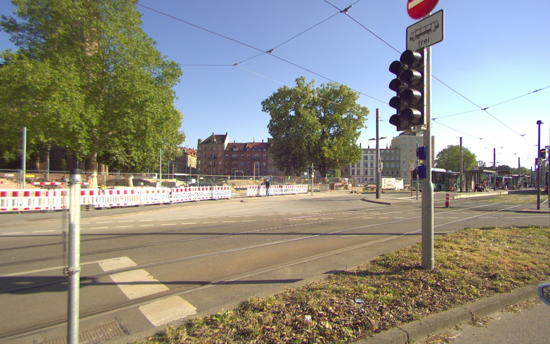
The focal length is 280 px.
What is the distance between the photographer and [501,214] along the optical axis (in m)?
12.3

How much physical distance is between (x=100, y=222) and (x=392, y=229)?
9.59 metres

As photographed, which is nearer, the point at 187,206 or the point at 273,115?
the point at 187,206

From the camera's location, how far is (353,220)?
10196mm

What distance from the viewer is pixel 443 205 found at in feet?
54.4

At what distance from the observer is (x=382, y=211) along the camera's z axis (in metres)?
13.0

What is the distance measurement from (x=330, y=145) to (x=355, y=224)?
46531 millimetres

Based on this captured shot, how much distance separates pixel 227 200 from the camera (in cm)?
2099

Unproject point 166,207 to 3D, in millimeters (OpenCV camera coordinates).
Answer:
(-6138, 1763, 15594)

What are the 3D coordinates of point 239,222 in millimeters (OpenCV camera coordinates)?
(-1275, 1568, 9586)

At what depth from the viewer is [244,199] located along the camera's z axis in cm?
2253

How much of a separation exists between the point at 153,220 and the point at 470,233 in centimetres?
971

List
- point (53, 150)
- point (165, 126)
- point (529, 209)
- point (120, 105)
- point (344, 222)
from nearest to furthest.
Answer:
point (344, 222), point (529, 209), point (120, 105), point (165, 126), point (53, 150)

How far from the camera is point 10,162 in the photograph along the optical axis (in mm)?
60186

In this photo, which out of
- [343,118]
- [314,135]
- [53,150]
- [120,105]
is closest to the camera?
[120,105]

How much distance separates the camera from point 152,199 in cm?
1815

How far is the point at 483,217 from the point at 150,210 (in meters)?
14.5

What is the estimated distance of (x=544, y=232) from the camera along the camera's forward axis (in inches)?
277

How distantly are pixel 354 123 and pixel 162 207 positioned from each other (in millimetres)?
51601

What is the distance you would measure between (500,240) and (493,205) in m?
13.5

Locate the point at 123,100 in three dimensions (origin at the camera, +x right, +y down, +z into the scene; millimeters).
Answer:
(-14240, -6539, 26042)

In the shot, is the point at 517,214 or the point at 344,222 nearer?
the point at 344,222

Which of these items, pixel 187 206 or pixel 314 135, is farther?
pixel 314 135
